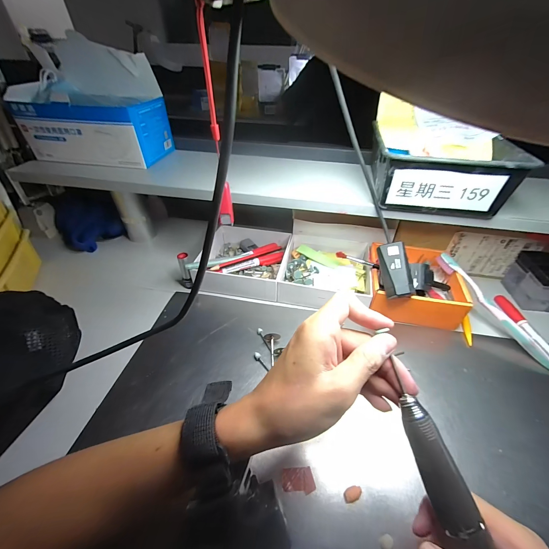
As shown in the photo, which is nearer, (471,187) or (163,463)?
(163,463)

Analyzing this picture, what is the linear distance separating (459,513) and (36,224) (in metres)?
0.709

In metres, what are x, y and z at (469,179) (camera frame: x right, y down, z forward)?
(0.208, -0.101, 0.280)

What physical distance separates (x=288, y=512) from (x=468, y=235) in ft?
1.379

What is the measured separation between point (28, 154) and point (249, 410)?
0.563 meters

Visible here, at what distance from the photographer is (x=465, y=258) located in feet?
1.372

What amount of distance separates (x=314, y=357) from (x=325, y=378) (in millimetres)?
15

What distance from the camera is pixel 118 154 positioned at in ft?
1.364

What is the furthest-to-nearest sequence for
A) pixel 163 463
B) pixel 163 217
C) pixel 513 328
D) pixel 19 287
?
pixel 163 217 → pixel 19 287 → pixel 513 328 → pixel 163 463

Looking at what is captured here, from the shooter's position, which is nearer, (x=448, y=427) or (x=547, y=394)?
(x=448, y=427)

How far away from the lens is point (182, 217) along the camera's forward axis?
1.983ft

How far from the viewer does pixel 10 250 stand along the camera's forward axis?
1.245 ft

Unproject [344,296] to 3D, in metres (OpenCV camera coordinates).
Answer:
(0.052, 0.016, 0.194)

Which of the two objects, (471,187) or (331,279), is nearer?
(471,187)

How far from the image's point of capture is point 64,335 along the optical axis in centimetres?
30.9

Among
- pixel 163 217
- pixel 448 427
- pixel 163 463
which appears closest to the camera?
pixel 163 463

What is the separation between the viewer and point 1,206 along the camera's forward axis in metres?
0.387

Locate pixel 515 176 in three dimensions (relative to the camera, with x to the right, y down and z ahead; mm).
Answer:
(246, -99, 266)

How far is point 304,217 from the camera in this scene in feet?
1.499

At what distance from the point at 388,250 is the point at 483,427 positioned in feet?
0.688

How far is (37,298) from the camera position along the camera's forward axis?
13.24 inches

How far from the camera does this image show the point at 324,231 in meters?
0.466

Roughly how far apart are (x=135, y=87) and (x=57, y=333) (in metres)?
0.381
